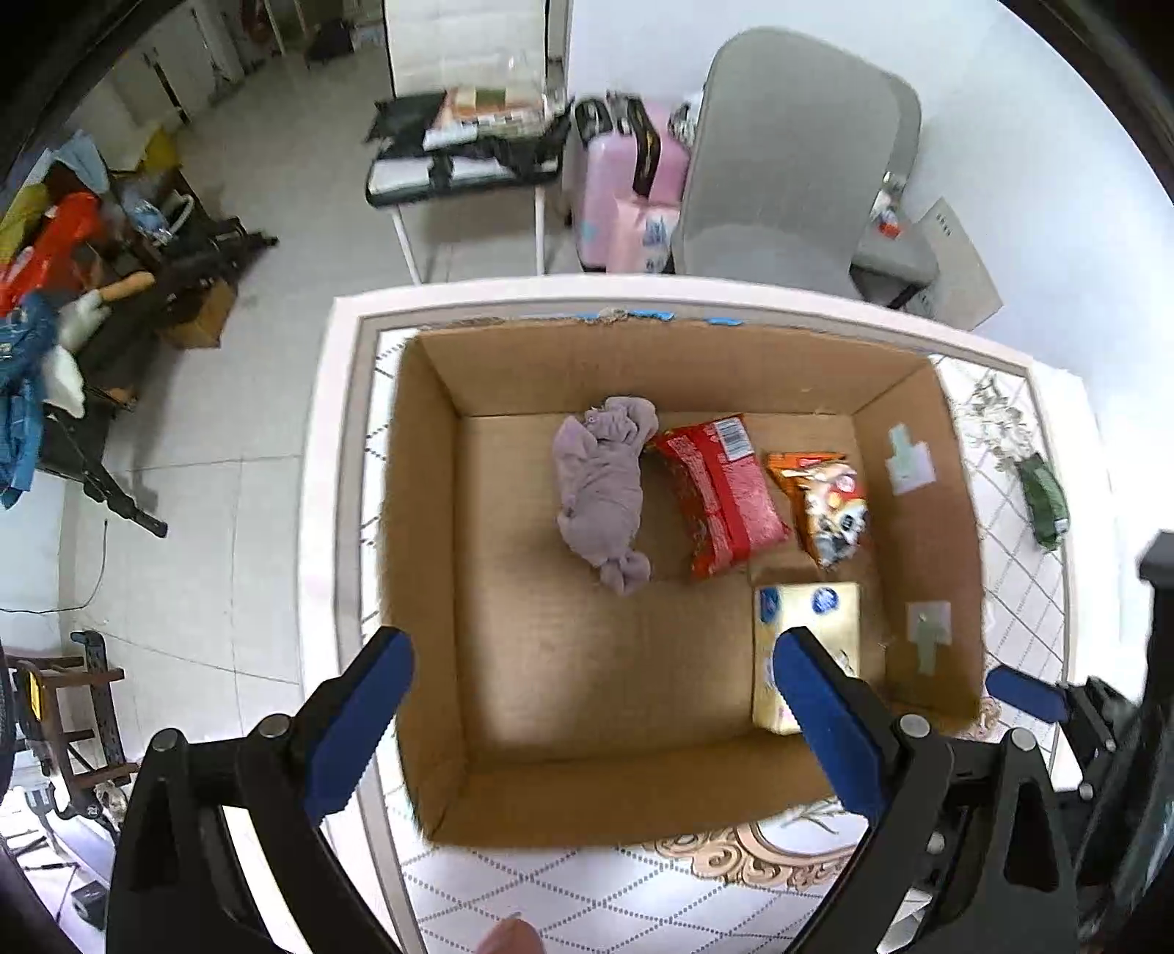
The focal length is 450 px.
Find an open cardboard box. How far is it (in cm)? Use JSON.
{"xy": [426, 514], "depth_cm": 23.3}
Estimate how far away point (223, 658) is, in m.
0.86
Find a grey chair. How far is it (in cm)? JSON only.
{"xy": [793, 162], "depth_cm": 56.0}
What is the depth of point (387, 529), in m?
0.18
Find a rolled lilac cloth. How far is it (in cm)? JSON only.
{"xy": [606, 485], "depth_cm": 25.6}
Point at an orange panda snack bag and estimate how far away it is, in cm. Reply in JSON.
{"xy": [826, 503], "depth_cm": 25.9}
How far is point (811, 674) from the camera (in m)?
0.09
